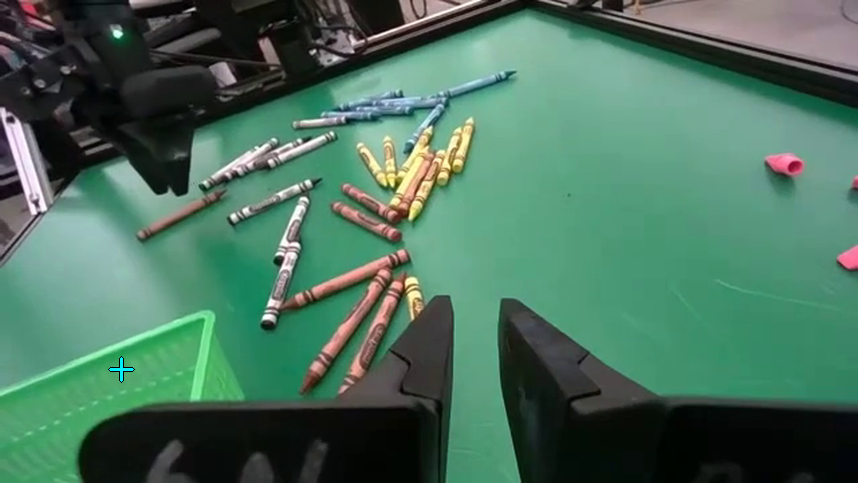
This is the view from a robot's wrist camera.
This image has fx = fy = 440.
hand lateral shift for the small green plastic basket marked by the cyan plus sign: left by 16 centimeters
